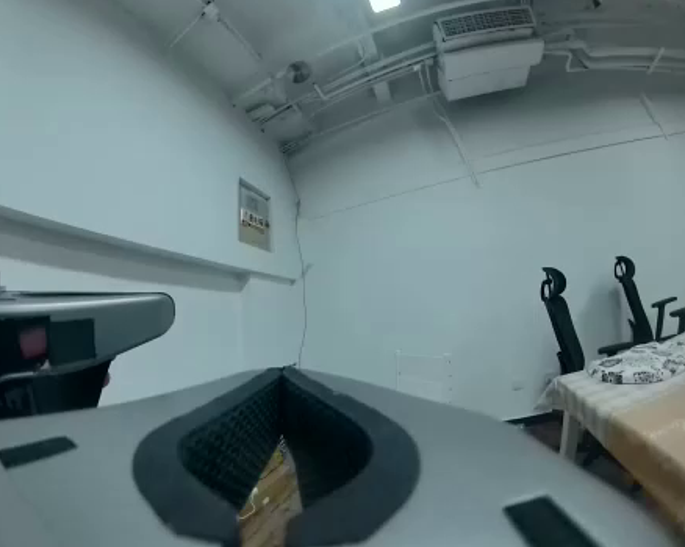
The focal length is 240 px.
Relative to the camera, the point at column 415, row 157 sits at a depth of 7 feet.
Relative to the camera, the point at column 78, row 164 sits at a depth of 2 feet.
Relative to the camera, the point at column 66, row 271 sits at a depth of 2 feet.
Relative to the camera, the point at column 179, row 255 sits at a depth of 4 feet.
